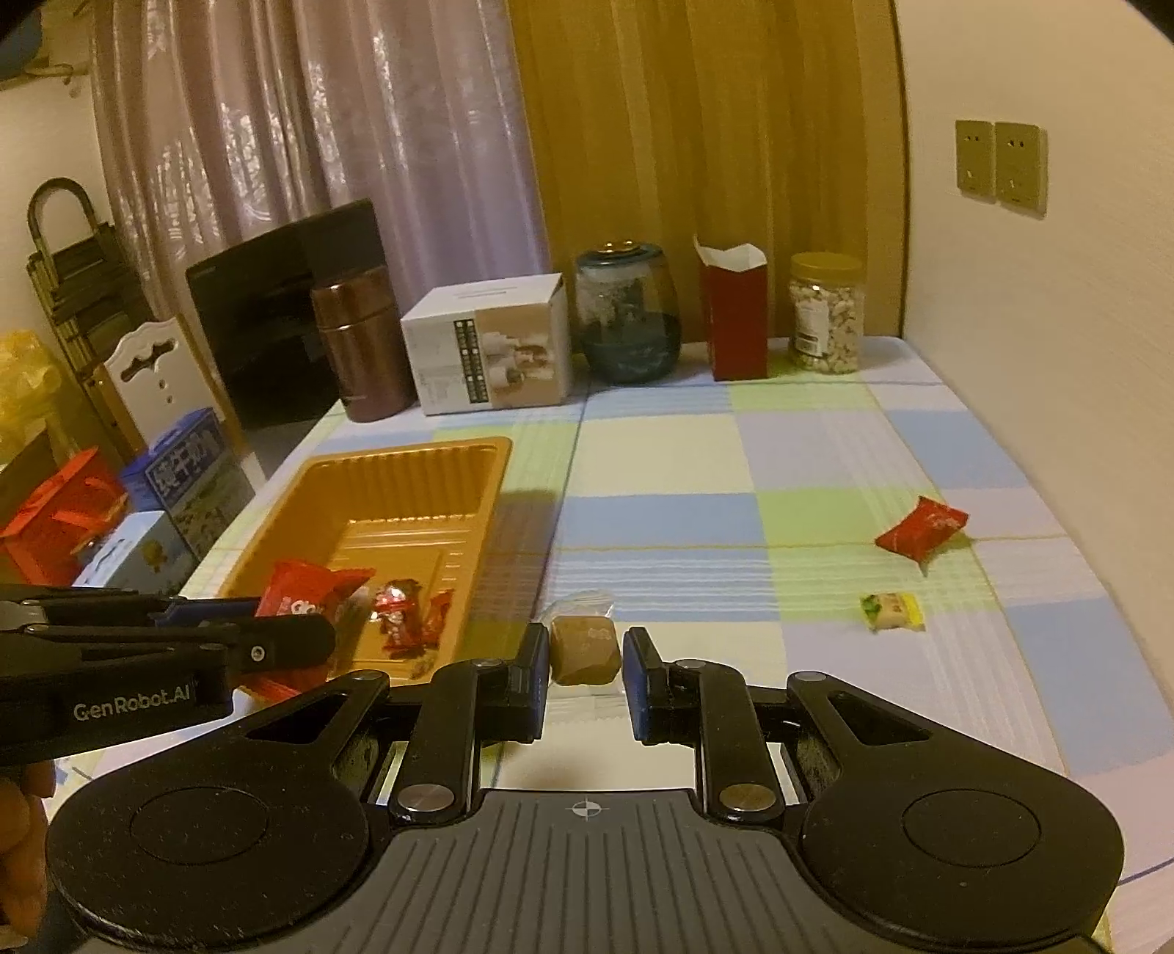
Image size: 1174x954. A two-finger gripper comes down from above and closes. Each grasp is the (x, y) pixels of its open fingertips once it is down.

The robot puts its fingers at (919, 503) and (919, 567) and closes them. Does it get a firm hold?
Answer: Yes

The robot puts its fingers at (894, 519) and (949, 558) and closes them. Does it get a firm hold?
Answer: Yes

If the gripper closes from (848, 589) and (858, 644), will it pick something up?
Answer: No

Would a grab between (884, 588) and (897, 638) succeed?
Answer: Yes

